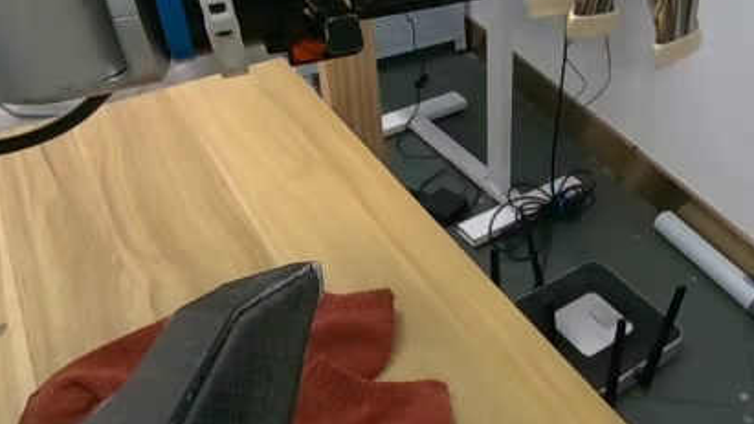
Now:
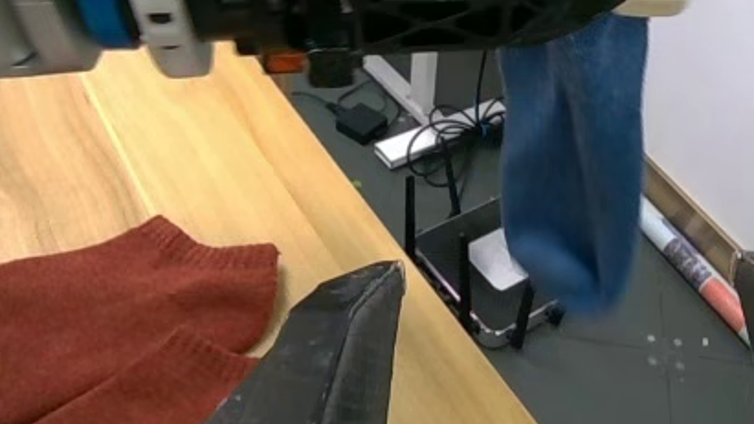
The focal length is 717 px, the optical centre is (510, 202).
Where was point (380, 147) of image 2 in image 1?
[463, 227]
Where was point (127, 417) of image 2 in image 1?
out of view
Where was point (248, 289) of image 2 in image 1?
[371, 326]
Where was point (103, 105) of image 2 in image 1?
[237, 186]
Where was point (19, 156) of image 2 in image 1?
[174, 232]
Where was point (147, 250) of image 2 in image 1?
hidden
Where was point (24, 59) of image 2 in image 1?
moved
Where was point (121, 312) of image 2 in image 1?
hidden
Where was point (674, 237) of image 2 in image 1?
out of view
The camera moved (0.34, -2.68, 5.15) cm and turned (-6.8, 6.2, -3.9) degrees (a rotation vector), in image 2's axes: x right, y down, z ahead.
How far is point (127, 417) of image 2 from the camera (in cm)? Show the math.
Same point in image 1: out of view, so can't triangulate
Estimated depth ≈ 30.6 cm
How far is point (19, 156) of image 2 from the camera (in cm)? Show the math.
Same point in image 1: (174, 232)
Lens distortion: too large to triangulate
Estimated depth ≈ 41.5 cm
